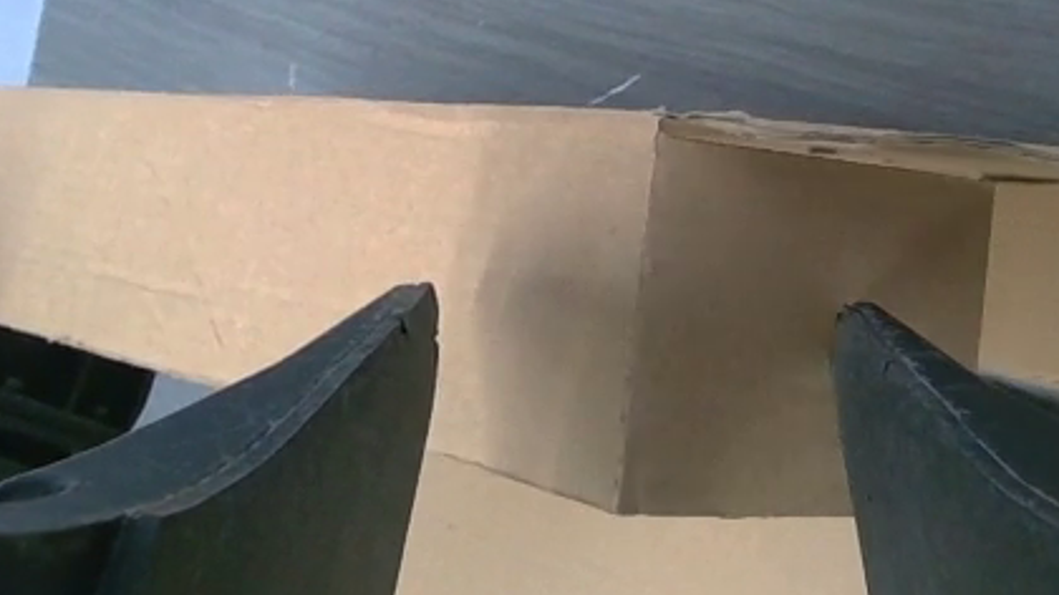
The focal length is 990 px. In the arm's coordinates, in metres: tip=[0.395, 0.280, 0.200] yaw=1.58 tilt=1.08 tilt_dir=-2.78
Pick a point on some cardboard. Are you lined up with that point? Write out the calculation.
Cardboard: pixel (641, 273)
Going straight down, the gripper lands at: (630, 314)
Error right in the image ≈ 0.007 m
Error up in the image ≈ 0.006 m
Image right, in the arm's axes = (cos(yaw), sin(yaw)) = (cos(1.58), sin(1.58)) = (-0.009, 1.000)
Image up, in the arm's axes = (-sin(yaw), cos(yaw)) = (-1.000, -0.009)
Move = error right * image right + error up * image up = 0.007 * (-0.009, 1.000) + 0.006 * (-1.000, -0.009) = (-0.006, 0.007) m
Goal = tip + move = (0.395, 0.280) + (-0.006, 0.007) = (0.389, 0.287) m
Length of the move = sqrt((-0.006)^2 + 0.007^2) = 0.009 m
Lined up (within 0.02 m)? 0.009 < 0.02, so yes
